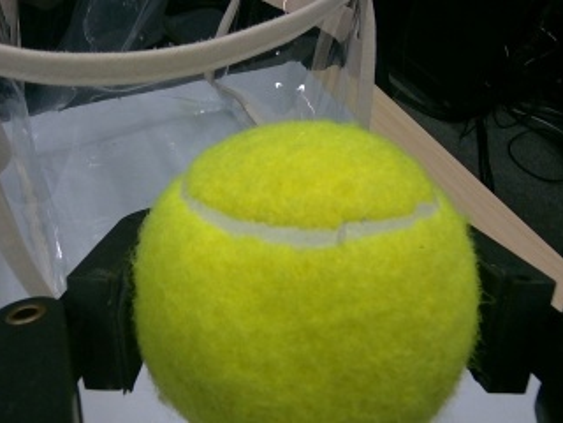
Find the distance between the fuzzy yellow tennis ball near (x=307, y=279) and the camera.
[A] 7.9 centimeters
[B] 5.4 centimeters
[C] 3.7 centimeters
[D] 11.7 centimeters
B
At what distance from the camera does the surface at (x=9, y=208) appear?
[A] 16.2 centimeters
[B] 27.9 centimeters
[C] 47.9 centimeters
A
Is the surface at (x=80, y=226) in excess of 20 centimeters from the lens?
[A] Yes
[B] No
A
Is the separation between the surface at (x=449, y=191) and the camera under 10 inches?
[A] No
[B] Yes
A
